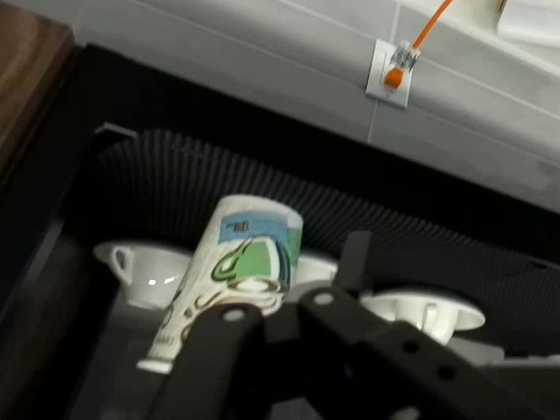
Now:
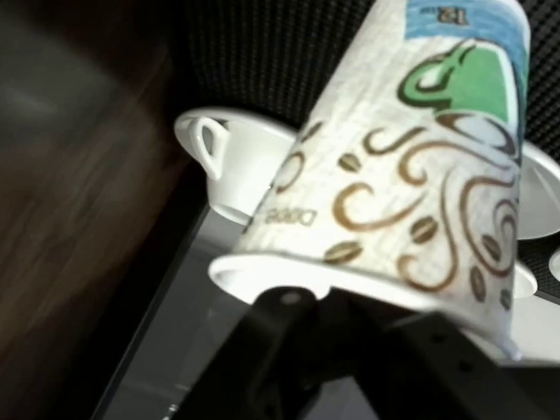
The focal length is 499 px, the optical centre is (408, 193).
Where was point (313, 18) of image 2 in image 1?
[186, 202]
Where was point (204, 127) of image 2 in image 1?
[117, 252]
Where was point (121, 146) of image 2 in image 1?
[60, 275]
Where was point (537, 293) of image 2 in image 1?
hidden
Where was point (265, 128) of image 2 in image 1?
[161, 251]
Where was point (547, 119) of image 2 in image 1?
[332, 242]
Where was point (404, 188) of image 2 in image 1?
hidden
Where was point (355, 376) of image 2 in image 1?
on the gripper
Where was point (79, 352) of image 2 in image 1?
[27, 417]
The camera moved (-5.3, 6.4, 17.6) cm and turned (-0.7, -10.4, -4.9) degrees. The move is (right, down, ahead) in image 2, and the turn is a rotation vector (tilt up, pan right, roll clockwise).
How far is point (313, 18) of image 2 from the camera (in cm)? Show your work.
Match in image 1: (186, 202)
Lens distortion: small
With the camera's turn undone = (186, 202) rotated by (0.7, 10.4, 4.9) degrees = (288, 181)
Shift in y = 181 - 18 = 163 px
Pixels from centre = 181 - 193 = -12 px
Depth = (focal length · move down - pixels from centre · move ahead) / shift = (499 · 6.4 - (-12) · 17.6) / 163 = (3193.6 - (-211.2)) / 163 = 3404.8 / 163 = 20.9 cm
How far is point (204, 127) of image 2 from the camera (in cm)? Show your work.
Match in image 1: (117, 252)
Lens distortion: small
With the camera's turn undone = (117, 252) rotated by (0.7, 10.4, 4.9) degrees = (225, 222)
Shift in y = 222 - 127 = 95 px
Pixels from centre = 222 - 193 = 29 px
Depth = (focal length · move down - pixels from centre · move ahead) / shift = (499 · 6.4 - 29 · 17.6) / 95 = (3193.6 - 510.4) / 95 = 2683.2 / 95 = 28.2 cm
